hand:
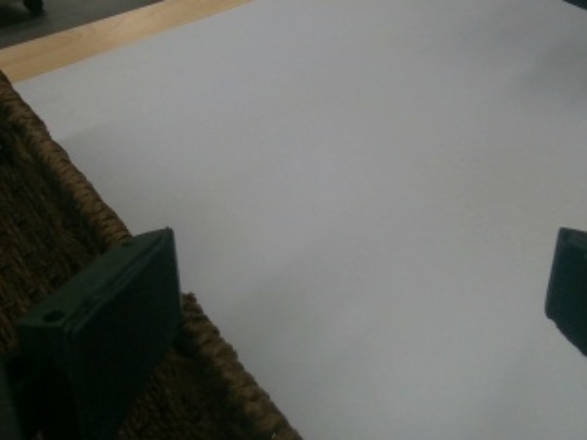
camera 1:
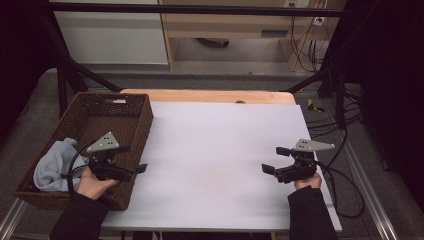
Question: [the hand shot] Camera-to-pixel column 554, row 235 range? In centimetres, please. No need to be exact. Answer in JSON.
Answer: {"value_cm": 26}

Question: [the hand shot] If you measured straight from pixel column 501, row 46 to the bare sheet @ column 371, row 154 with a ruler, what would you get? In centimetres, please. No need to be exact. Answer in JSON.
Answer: {"value_cm": 25}

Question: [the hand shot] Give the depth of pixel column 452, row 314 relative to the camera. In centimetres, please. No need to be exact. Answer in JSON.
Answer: {"value_cm": 22}

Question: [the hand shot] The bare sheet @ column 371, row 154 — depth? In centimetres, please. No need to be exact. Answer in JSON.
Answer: {"value_cm": 30}

